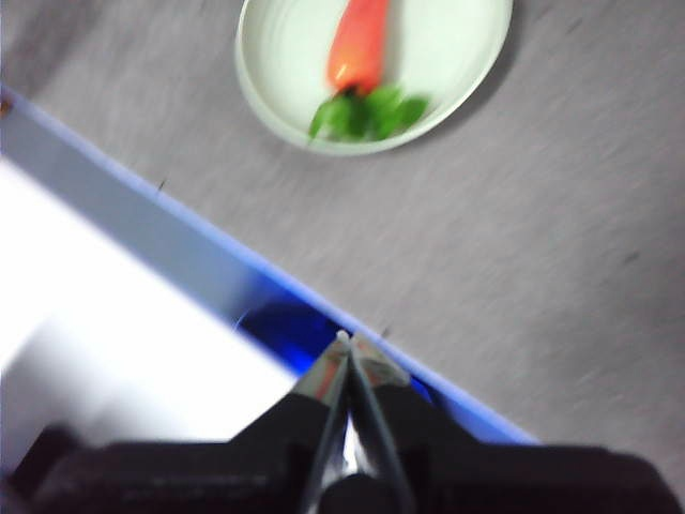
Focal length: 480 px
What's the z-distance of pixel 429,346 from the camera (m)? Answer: Roughly 0.322 m from the viewpoint.
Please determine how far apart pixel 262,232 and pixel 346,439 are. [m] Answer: I get 0.260 m.
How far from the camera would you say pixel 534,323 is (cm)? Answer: Pixel 534,323 sits about 31.0 cm away.
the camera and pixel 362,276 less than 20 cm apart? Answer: no
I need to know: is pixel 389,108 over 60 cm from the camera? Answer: no
